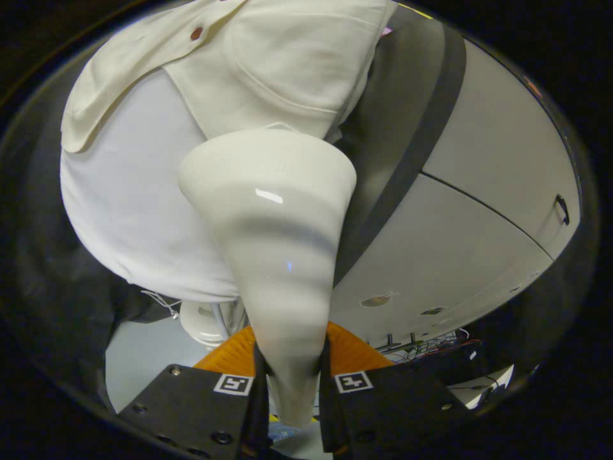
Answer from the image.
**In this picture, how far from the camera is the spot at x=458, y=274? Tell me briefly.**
Depth: 190 millimetres.

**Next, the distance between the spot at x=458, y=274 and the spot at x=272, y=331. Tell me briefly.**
Around 223 millimetres, point to point.

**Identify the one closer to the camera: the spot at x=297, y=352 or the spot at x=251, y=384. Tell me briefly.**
The spot at x=251, y=384, by the look of it.

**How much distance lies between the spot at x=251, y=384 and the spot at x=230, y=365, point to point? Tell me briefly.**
~24 millimetres

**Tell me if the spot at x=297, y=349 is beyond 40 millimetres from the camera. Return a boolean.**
true

